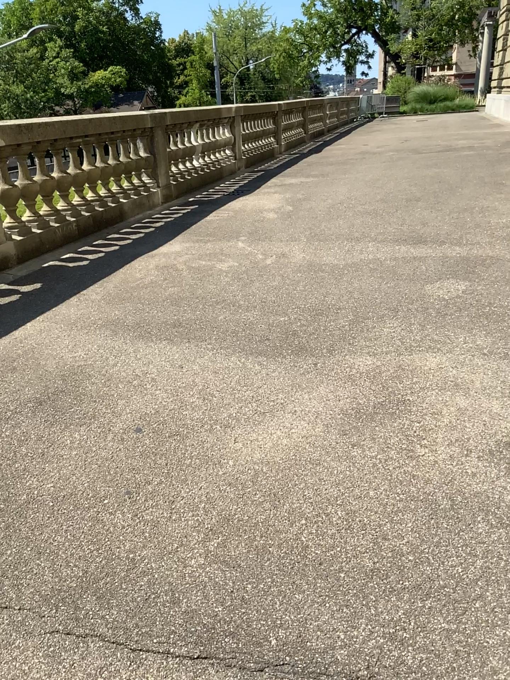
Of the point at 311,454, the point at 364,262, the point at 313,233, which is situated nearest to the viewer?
the point at 311,454

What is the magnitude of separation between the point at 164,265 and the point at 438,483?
3037 mm

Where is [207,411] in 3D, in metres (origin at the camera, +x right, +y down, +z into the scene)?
(-0.19, 0.33, 2.33)

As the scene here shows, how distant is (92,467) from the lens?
1.99 meters

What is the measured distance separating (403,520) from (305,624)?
1.56 ft

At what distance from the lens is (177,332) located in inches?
124

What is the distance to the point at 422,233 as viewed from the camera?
186 inches

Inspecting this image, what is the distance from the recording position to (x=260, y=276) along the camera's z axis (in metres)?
3.96

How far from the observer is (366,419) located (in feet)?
7.24

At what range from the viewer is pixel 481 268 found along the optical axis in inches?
152

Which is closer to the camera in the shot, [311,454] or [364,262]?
[311,454]

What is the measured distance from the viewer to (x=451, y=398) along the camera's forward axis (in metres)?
2.31

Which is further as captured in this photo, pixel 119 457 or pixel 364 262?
pixel 364 262

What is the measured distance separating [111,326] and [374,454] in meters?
1.84

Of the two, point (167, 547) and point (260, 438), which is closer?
point (167, 547)

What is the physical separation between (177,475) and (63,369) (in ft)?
3.64

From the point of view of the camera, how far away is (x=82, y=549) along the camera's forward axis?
1.62 m

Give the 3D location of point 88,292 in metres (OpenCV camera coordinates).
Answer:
(-1.15, -0.28, 3.92)

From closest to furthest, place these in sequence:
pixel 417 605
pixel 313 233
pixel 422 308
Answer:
pixel 417 605 < pixel 422 308 < pixel 313 233

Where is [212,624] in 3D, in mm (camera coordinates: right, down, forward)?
(-100, 702, 1362)

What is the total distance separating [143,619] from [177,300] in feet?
7.94

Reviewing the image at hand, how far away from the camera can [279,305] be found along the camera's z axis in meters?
3.43

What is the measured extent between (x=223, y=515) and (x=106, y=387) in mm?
1053
